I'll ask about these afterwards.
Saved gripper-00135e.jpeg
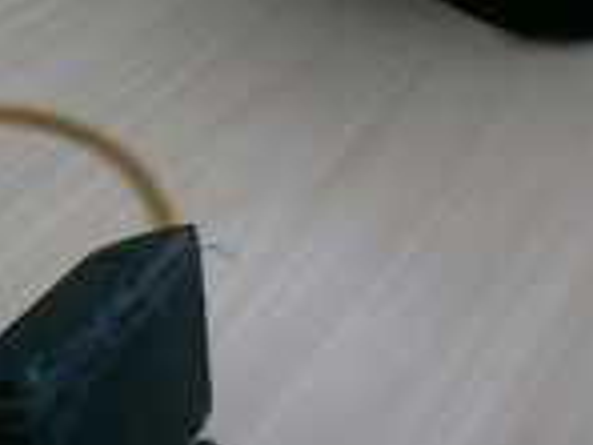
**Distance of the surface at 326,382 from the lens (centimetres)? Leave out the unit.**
23.8

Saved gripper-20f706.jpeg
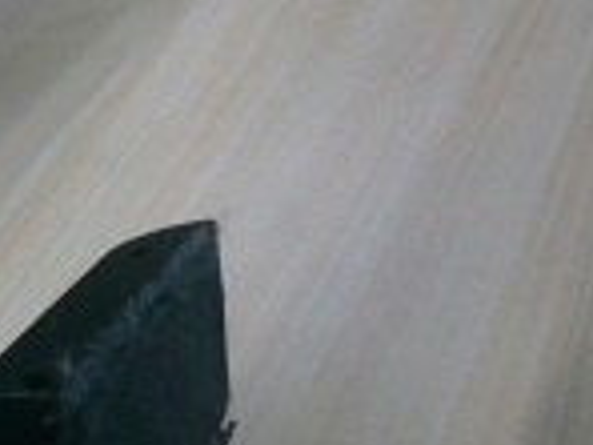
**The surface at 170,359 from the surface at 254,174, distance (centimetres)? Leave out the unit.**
14.2

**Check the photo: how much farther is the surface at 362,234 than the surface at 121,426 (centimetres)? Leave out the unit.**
13.3

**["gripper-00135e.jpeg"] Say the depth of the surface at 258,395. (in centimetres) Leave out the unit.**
23.8

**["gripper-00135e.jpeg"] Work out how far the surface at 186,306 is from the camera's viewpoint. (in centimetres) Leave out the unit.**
9.5

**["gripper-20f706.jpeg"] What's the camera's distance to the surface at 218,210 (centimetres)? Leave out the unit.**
22.0

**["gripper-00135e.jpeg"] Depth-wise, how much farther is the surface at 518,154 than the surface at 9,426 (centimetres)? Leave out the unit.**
20.9

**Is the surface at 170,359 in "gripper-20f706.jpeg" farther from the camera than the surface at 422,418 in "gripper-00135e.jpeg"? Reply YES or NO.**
NO

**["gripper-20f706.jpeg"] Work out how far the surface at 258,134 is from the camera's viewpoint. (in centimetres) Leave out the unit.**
23.4

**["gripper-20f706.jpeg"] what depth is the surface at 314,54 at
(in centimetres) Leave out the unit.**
25.0

